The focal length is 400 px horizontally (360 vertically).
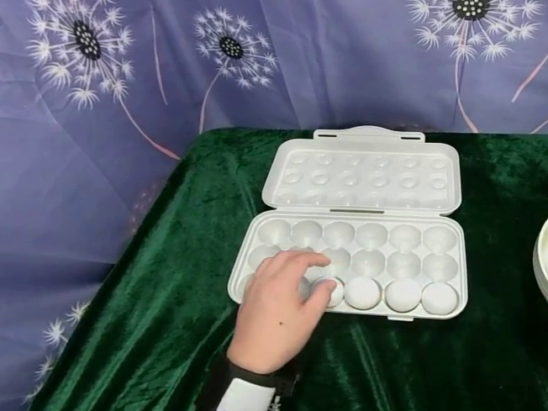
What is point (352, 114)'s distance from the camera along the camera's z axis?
69.0 cm

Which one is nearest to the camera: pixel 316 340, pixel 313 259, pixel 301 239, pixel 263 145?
pixel 313 259

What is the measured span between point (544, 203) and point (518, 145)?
139mm

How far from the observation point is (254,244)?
58.9 cm

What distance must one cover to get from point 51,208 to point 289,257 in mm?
269

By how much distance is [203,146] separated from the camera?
79.3 cm

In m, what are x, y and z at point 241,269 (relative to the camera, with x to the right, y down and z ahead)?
(-0.040, 0.095, 0.567)

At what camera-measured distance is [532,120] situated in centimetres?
58.7

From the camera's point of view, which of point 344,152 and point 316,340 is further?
point 344,152

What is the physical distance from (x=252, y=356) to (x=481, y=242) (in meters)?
0.35

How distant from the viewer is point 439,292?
0.47m

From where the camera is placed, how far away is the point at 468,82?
1.846ft

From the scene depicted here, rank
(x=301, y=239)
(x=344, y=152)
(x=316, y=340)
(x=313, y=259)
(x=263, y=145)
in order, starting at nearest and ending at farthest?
(x=313, y=259) → (x=316, y=340) → (x=301, y=239) → (x=344, y=152) → (x=263, y=145)

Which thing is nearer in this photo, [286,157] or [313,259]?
[313,259]

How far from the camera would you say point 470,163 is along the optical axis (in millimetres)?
617

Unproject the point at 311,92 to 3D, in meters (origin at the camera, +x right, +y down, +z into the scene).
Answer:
(0.062, -0.211, 0.670)

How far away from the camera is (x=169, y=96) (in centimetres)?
71.4

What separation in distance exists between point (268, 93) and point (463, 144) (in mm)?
356

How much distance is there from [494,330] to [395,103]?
1.366ft

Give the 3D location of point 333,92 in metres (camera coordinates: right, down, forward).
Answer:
(0.096, -0.208, 0.656)

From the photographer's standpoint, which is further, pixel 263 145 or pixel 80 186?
pixel 263 145

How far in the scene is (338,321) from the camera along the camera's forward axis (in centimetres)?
51.3

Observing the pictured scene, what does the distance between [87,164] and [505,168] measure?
594 millimetres
